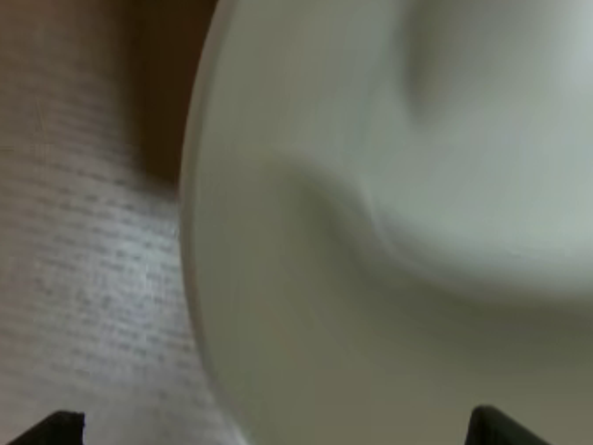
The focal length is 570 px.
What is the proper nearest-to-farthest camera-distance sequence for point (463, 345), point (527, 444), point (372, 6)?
point (527, 444) < point (372, 6) < point (463, 345)

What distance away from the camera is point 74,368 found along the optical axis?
156 millimetres

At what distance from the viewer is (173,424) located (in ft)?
0.54

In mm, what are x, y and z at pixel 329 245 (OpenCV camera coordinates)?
(8, 6, 146)

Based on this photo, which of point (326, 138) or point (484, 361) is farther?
point (484, 361)

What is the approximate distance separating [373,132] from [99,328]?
8.9 centimetres

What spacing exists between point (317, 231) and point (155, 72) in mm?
54

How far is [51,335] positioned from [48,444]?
80mm

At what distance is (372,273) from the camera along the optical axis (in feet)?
0.49

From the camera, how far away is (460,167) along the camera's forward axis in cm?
14.7

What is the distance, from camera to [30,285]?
5.78 inches

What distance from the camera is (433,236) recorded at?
15.3cm

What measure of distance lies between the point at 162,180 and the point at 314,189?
0.04m

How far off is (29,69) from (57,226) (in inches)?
1.52

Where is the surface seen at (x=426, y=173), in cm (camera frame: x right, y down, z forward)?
(3.3, -1.2, 14.7)

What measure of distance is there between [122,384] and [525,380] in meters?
0.11

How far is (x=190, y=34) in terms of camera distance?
130 mm

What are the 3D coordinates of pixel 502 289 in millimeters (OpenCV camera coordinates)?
(56, 18, 159)

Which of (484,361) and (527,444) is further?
(484,361)

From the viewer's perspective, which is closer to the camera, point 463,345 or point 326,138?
point 326,138

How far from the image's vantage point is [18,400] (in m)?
0.16

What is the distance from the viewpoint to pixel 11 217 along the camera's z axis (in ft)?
0.46

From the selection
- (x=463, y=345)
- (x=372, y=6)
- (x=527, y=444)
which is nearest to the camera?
(x=527, y=444)
